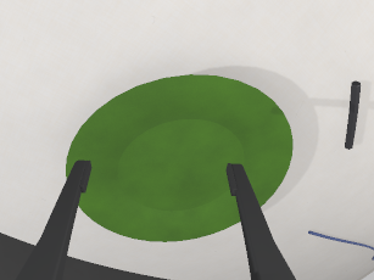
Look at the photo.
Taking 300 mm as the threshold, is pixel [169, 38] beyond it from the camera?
nope
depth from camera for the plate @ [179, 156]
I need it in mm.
about 231 mm
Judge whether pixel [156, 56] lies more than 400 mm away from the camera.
nope
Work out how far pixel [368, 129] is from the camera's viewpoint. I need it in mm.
about 264 mm
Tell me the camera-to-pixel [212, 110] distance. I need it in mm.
about 201 mm
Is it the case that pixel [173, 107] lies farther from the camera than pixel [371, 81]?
nope
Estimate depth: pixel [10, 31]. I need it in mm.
about 148 mm
